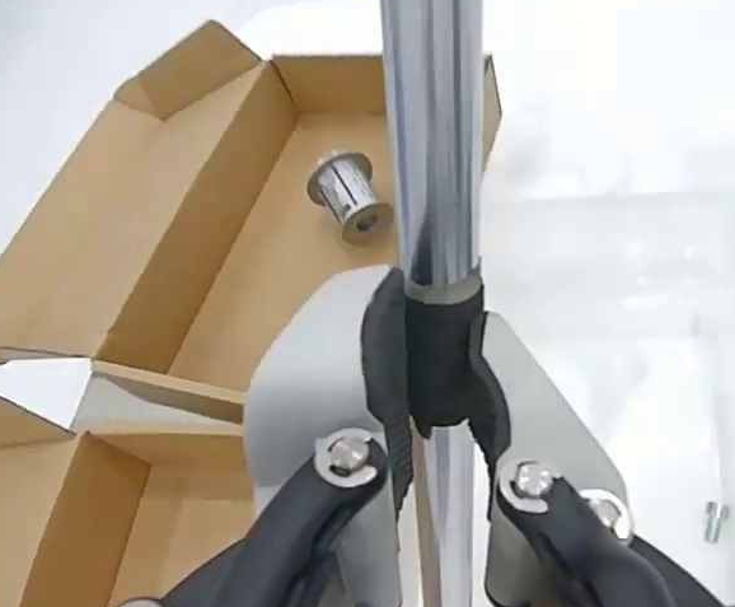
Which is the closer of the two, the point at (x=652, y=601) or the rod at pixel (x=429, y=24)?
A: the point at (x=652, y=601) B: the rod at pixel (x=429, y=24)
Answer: A
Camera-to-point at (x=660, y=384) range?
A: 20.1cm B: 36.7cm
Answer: B
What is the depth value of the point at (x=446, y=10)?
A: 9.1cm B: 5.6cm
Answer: A
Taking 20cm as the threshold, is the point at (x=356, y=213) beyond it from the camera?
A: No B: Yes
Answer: B
